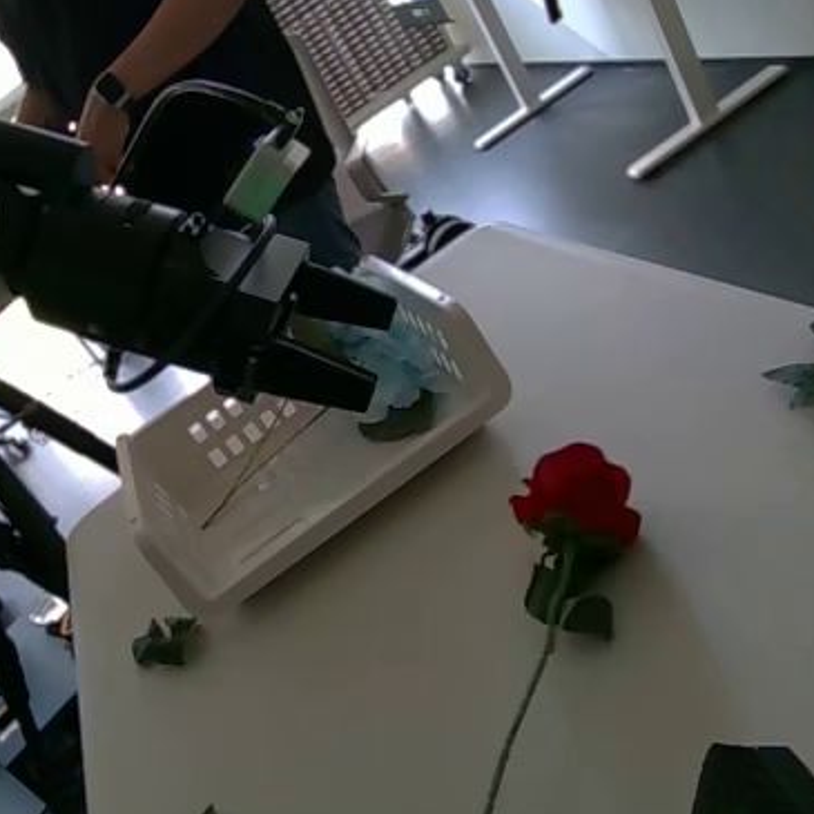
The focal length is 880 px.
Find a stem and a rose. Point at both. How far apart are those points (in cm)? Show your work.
Stem: pixel (567, 558), depth ≈ 59.0 cm
Rose: pixel (578, 489), depth ≈ 59.8 cm
Offset in the image plane ≈ 4.7 cm
Depth offset = 59.8 − 59.0 = 0.8 cm
Distance = √(offset in the image plane² + depth offset²) = √(4.7² + 0.8²) = 4.8 cm
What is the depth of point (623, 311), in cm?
85.7
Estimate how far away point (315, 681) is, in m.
0.689
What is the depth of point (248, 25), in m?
1.320
